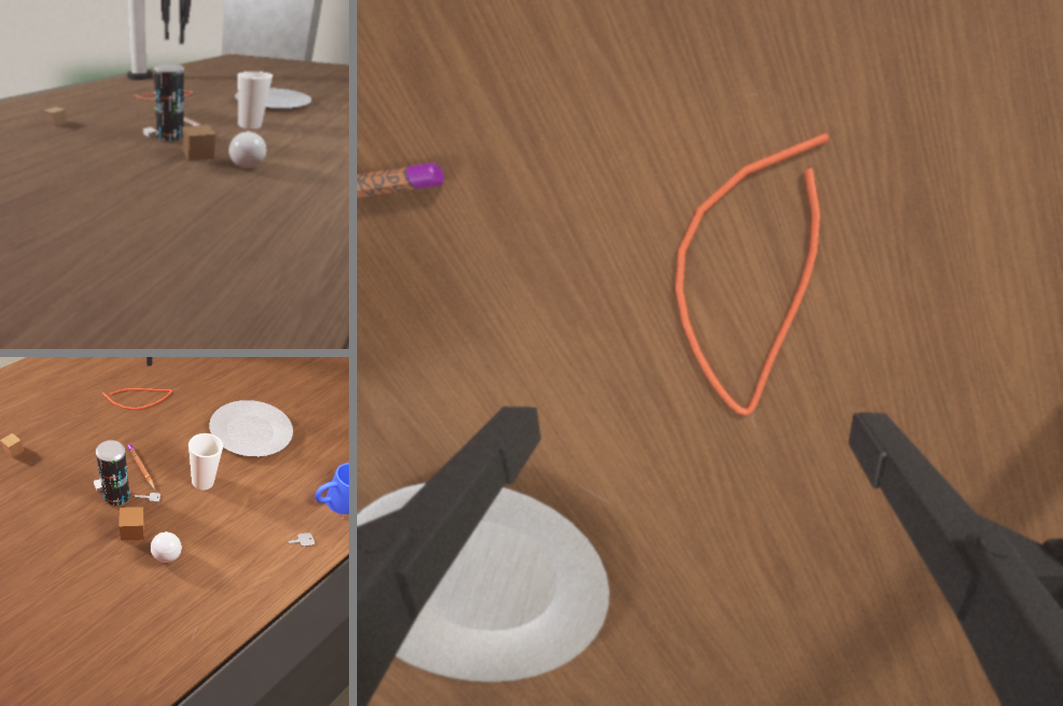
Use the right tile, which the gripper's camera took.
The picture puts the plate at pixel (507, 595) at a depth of 0.316 m.
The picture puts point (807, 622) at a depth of 0.343 m.
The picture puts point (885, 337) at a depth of 0.263 m.
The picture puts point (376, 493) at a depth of 0.286 m.
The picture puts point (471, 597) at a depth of 0.315 m.
